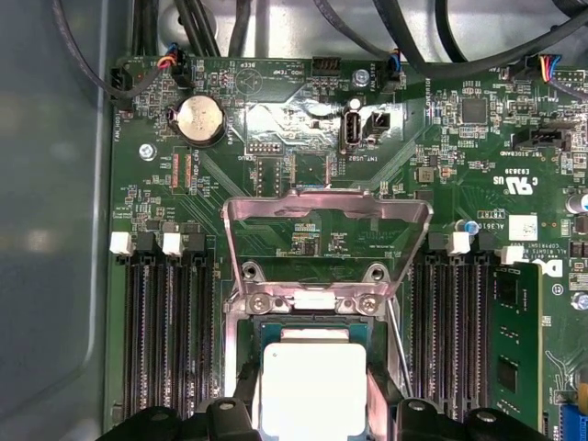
Depth estimate for the motherboard at (x=441, y=156), please.
(A) 16.4 centimetres
(B) 8.1 centimetres
Answer:
(A)
distance camera the spot at (x=261, y=138)
(A) 119.1 centimetres
(B) 61.4 centimetres
(C) 31.7 centimetres
(D) 16.3 centimetres
Answer:
(D)
Need to know how much deeper the spot at (x=269, y=25) is than the spot at (x=30, y=147).
(A) 3.4 centimetres
(B) 6.4 centimetres
(C) 1.8 centimetres
(D) 0.9 centimetres
Answer:
(B)
How far does the cpu at (x=312, y=387) lie from the point of view of this shot?
(A) 1.9 centimetres
(B) 14.8 centimetres
(C) 7.4 centimetres
(D) 3.7 centimetres
Answer:
(B)
